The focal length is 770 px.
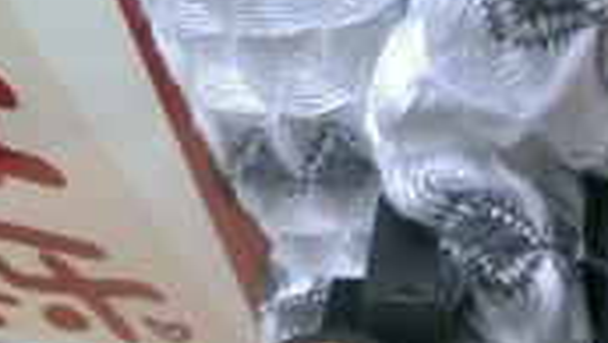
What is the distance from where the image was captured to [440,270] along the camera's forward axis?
0.076m

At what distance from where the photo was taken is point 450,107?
0.075 metres

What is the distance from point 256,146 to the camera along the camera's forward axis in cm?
9.6

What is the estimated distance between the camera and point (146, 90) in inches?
5.01

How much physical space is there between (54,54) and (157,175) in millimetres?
28

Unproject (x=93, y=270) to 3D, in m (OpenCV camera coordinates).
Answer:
(-0.046, 0.023, 0.184)

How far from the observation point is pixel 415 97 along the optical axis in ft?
0.247

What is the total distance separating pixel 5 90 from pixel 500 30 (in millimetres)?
98

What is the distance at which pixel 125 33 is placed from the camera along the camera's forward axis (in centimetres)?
10.8

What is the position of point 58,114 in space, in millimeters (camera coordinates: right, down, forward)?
(-41, -10, 142)

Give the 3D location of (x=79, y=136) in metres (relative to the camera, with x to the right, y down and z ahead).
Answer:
(-0.038, -0.006, 0.144)

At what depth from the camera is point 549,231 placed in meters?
0.077

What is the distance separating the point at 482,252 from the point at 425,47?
2.2 centimetres

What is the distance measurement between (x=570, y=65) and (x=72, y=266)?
14.2 cm

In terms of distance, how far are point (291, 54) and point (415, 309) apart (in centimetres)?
3.3

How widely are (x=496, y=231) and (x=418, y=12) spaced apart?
0.077 ft

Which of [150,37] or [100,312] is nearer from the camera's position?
[150,37]

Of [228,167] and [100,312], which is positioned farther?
[100,312]

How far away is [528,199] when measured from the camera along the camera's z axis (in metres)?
0.077

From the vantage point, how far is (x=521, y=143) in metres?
0.076
